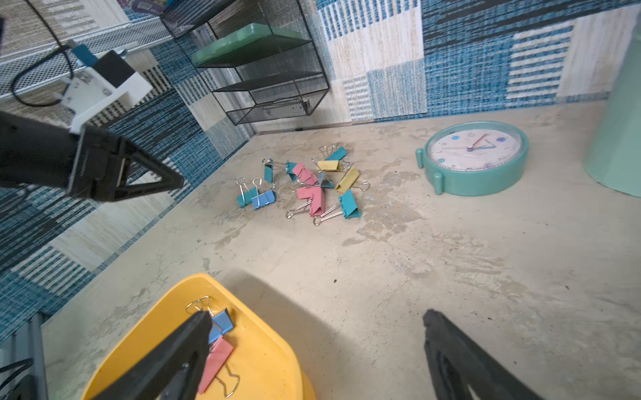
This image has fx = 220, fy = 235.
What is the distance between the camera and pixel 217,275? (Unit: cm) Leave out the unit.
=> 39.0
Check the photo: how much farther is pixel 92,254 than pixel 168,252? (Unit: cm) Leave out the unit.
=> 8.2
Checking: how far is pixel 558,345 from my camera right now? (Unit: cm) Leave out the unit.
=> 18.3
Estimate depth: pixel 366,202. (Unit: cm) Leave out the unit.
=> 38.3
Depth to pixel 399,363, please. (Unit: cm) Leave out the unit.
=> 21.2
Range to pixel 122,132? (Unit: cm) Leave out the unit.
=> 61.1
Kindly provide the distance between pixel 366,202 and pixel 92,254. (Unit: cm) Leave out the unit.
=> 71.1
